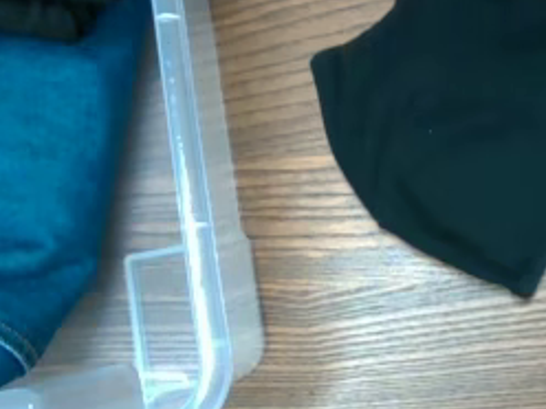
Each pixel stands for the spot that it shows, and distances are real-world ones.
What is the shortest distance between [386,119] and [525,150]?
71 millimetres

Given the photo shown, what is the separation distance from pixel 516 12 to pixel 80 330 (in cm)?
28.4

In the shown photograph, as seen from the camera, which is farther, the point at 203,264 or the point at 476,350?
the point at 476,350

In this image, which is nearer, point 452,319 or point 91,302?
point 452,319

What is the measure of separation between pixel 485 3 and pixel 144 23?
6.95 inches

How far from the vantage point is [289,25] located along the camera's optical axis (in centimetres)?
40.7

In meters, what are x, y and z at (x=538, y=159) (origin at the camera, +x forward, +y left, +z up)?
(0.346, -0.130, 0.022)

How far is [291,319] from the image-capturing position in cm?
37.5

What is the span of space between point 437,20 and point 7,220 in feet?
0.78

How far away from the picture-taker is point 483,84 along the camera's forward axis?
1.180ft

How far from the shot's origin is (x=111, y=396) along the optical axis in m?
0.34

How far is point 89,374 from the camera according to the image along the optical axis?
0.39 m

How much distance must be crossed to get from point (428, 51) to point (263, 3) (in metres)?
0.10

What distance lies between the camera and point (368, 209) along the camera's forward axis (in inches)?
14.67

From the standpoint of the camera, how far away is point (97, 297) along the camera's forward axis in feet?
1.31

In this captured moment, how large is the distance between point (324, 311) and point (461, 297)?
0.07 meters

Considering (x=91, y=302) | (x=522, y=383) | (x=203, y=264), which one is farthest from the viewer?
(x=91, y=302)

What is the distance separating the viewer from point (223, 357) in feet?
0.80

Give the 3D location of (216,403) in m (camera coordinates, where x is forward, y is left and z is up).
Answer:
(0.244, 0.019, -0.069)

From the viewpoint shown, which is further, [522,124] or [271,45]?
[271,45]

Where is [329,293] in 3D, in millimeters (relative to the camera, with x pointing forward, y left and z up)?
(373, -30, -47)

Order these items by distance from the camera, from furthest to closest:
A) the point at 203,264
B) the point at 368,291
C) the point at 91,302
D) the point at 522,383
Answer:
the point at 91,302
the point at 368,291
the point at 522,383
the point at 203,264

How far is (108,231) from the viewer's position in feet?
1.32
